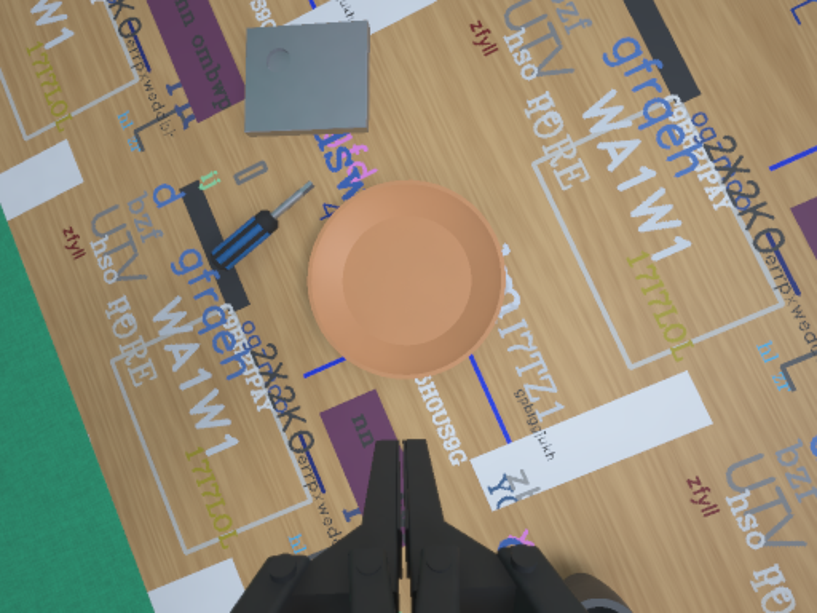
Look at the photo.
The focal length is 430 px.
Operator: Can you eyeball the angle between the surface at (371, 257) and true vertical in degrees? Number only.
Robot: 90
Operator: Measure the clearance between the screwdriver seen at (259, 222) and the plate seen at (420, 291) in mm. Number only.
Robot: 26
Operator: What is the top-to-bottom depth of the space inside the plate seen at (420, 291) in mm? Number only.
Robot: 11
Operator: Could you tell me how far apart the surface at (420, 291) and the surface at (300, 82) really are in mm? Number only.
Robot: 177
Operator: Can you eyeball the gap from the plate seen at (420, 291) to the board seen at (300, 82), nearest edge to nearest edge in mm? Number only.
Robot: 45
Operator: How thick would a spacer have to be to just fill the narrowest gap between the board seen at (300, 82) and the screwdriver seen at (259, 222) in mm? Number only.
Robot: 37
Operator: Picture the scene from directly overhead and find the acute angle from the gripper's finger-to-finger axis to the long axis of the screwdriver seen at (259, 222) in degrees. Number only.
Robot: 37
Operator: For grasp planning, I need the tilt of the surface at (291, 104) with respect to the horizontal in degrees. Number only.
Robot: 0
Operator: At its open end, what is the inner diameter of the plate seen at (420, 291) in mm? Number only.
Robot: 132
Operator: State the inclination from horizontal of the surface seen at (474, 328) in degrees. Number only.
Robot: 30
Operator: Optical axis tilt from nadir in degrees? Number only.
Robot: 6
